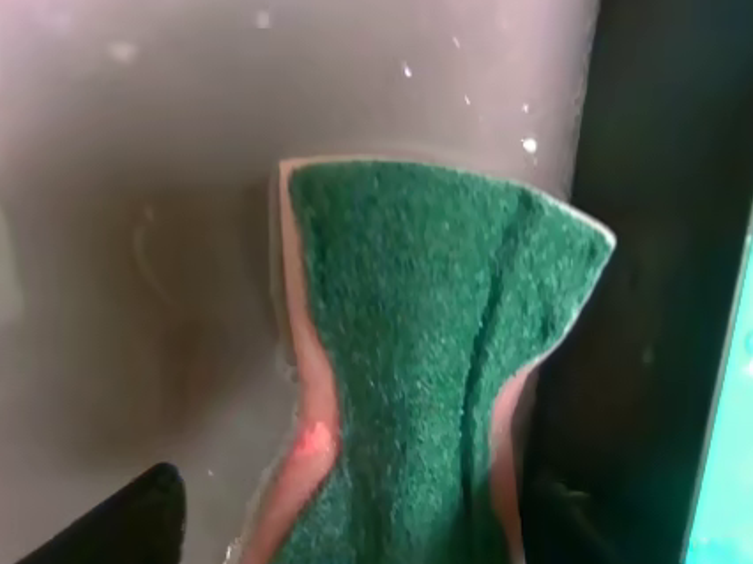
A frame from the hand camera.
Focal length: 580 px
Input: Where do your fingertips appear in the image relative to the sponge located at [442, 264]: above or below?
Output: Below
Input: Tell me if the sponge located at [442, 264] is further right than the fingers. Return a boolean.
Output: True
